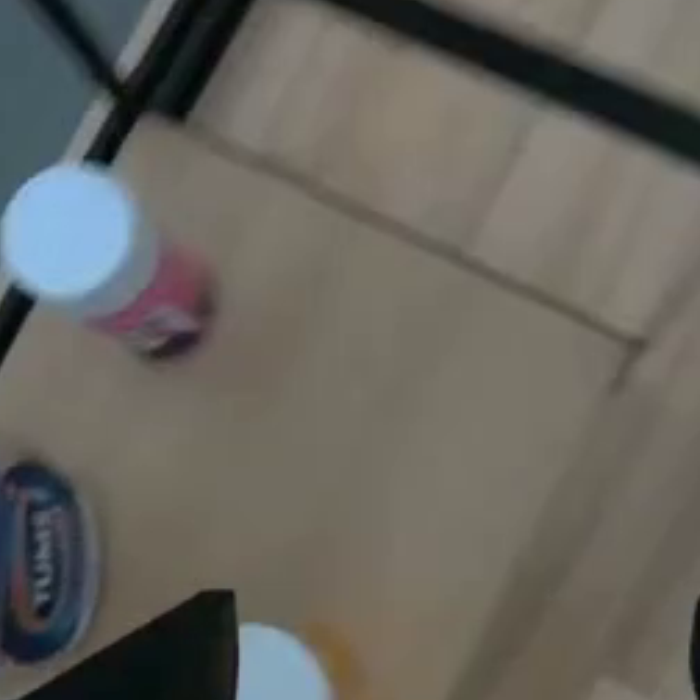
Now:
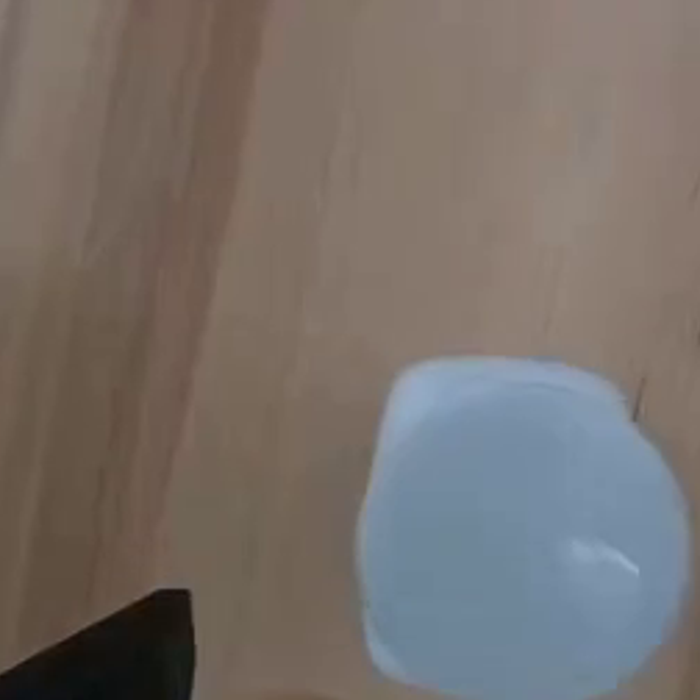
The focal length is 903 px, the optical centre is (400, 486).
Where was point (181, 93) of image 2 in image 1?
out of view
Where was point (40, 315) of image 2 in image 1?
out of view
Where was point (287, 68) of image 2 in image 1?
out of view
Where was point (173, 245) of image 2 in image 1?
out of view
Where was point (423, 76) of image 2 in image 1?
out of view
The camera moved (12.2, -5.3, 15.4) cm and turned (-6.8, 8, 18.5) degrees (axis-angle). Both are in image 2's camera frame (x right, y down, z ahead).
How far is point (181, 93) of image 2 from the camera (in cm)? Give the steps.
Same point in image 1: out of view, so can't triangulate
Depth ≈ 18.7 cm
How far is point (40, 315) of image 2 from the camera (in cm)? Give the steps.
Same point in image 1: out of view, so can't triangulate
Depth ≈ 18.8 cm
